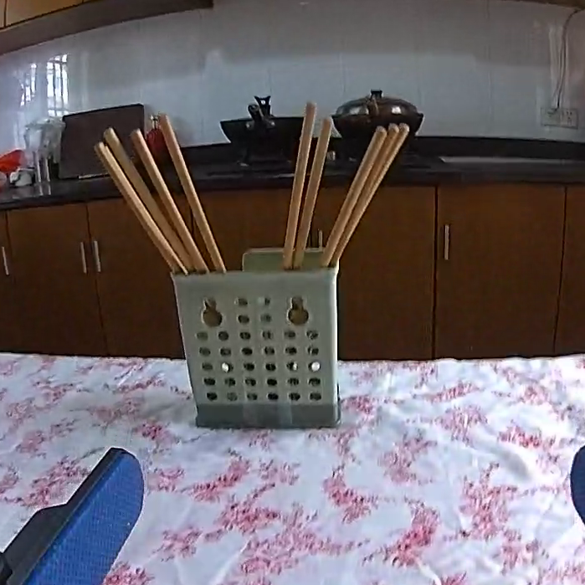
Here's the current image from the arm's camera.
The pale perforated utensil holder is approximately 12.7 cm in width.
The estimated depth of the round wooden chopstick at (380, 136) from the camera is 33.0 cm.
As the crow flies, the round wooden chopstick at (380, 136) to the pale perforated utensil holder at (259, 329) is 17.8 cm.
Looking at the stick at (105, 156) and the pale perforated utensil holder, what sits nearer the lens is the stick.
